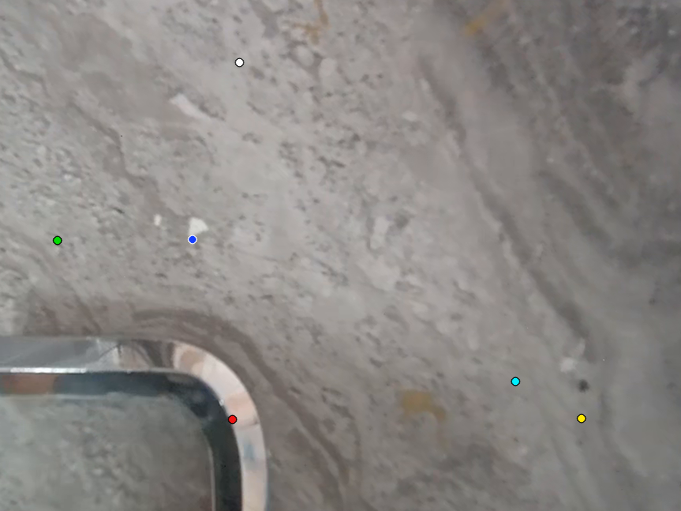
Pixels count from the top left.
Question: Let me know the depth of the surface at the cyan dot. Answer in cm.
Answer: The distance between the lens and the surface at the cyan dot is 10.5cm.

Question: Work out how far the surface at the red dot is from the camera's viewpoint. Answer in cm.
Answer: The picture puts the surface at the red dot at a depth of 9.2cm.

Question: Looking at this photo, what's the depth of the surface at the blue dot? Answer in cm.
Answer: The camera is separated from the surface at the blue dot by 9.7cm.

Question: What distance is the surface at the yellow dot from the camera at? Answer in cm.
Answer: The camera is separated from the surface at the yellow dot by 10.6cm.

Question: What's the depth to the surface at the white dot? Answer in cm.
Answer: Seen from the camera, the surface at the white dot lies at a depth of 10.1cm.

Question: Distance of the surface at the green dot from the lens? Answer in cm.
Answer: In camera coordinates, the surface at the green dot has a depth of 9.3cm.

